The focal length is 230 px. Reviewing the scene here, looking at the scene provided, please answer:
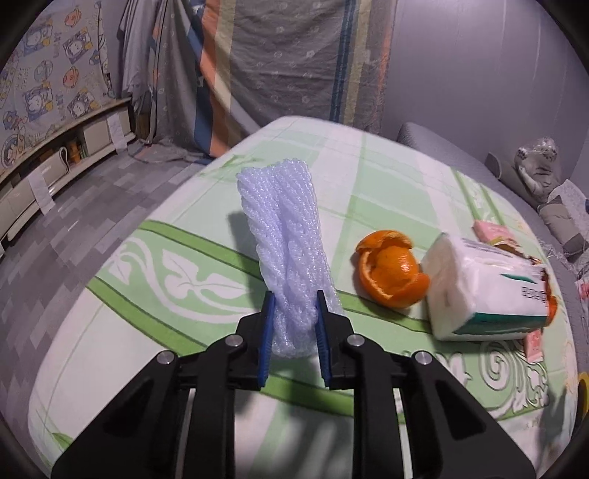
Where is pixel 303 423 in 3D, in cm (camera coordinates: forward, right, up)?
(9.5, 0.5, -10.3)

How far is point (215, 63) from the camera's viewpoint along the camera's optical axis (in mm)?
1031

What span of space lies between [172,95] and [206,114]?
0.363m

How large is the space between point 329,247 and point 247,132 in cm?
132.7

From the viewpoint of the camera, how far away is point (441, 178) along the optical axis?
364 mm

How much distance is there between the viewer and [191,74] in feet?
3.627

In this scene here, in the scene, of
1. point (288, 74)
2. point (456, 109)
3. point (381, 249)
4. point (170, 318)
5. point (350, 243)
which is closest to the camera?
point (170, 318)

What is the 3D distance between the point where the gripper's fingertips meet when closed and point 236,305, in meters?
0.044

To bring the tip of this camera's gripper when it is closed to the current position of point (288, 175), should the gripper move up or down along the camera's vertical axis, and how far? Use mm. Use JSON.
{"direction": "up", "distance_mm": 87}

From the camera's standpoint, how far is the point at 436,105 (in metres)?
1.229

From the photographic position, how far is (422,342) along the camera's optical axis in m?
0.140

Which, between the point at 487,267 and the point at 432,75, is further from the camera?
the point at 432,75

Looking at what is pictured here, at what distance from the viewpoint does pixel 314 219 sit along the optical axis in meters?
0.160

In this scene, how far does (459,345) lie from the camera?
0.137 metres

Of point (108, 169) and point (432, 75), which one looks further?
point (108, 169)

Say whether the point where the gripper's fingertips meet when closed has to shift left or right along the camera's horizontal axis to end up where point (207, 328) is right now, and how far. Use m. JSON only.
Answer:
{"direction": "left", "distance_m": 0.055}

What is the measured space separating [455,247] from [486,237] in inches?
5.69

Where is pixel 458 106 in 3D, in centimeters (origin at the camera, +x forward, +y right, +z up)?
(114.9, 124.6, 101.1)

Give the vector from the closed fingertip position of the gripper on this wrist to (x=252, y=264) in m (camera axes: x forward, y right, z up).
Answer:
(0.044, -0.032, 0.016)

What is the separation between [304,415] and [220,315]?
0.083 metres

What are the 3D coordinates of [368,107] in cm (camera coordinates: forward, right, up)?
(102.8, 40.2, 71.5)

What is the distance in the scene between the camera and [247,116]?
48.51 inches

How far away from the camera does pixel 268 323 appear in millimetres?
95

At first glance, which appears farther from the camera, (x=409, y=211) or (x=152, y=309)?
(x=409, y=211)

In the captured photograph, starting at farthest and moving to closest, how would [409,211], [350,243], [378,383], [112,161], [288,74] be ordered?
[112,161], [288,74], [409,211], [350,243], [378,383]

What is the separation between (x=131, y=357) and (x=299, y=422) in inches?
4.42

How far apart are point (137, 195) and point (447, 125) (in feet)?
7.264
